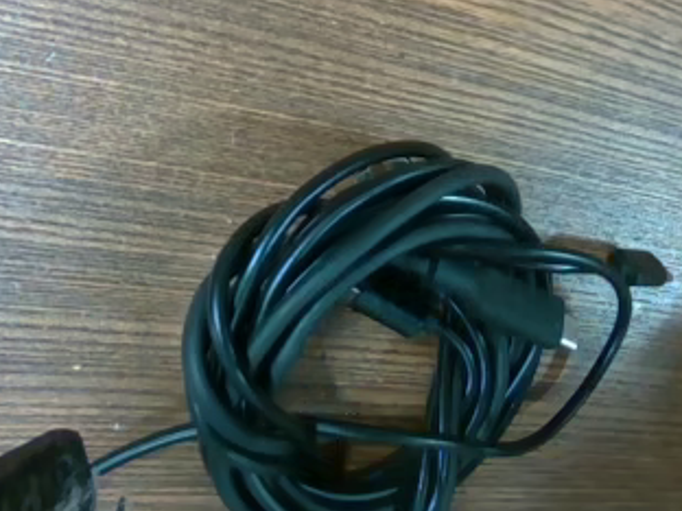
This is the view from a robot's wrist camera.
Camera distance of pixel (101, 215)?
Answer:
152 mm.
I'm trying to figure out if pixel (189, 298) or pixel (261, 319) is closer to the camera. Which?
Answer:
Pixel (261, 319).
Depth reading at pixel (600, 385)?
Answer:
188 mm.
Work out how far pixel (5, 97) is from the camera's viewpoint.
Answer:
145 mm.
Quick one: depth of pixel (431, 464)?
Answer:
157 mm.
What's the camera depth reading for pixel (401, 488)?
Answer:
158 mm.
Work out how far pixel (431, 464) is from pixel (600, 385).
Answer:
60 mm.
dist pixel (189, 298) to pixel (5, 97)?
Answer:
53 mm.
